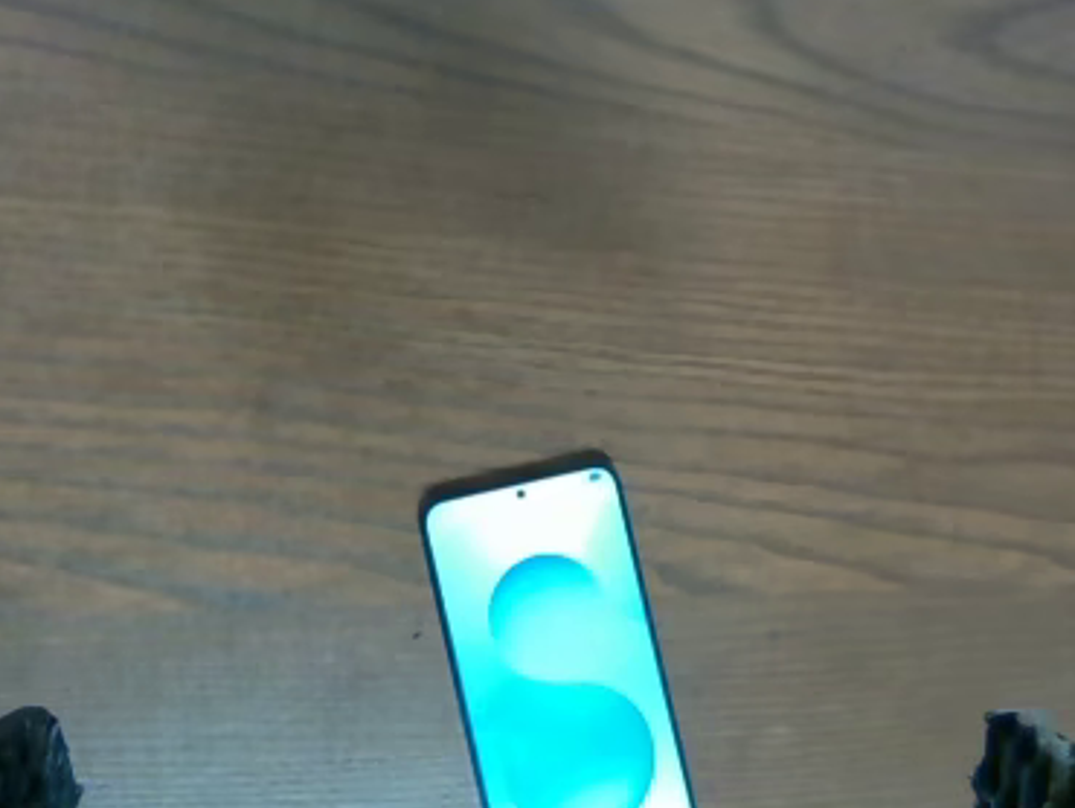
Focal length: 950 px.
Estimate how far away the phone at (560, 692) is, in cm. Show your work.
Physical size ≈ 7.2 cm
Opposite edges: (464, 715), (660, 670)
Size in the image = √((660 − 464)² + (715 − 670)²) = 201 px
Distance = focal length × physical size / size in the image = 950 × 7.2 / 201 = 34.0 cm
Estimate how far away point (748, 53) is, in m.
0.395
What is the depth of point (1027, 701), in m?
0.390
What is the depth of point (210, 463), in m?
0.325
